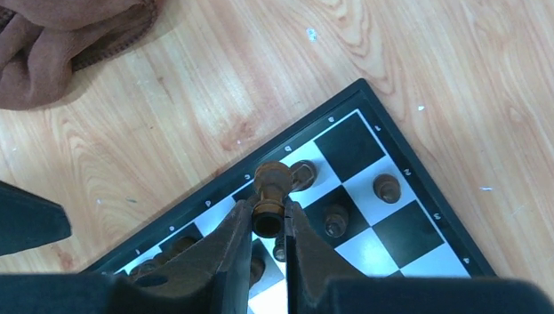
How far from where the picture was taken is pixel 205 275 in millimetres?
77

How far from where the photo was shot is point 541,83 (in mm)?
222

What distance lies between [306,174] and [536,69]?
0.492 ft

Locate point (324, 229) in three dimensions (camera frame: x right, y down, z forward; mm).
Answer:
(29, 45, 237)

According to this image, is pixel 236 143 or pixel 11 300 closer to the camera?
pixel 11 300

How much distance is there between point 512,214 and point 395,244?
7.5 centimetres

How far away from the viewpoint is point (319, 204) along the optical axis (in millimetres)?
236

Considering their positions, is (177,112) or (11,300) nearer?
(11,300)

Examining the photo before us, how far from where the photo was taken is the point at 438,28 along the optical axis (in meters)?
0.230

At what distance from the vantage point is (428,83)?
23.4cm

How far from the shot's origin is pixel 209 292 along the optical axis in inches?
2.53

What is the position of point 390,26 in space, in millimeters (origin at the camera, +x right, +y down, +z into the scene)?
(70, -81, 235)

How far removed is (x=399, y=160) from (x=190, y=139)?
139mm

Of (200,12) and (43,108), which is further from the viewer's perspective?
(43,108)

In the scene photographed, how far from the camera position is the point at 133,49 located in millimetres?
267

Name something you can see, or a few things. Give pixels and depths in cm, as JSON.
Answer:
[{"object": "board", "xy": [405, 232], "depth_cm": 22.8}]

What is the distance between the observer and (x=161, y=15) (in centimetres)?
26.2

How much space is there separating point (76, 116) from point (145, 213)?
0.087m
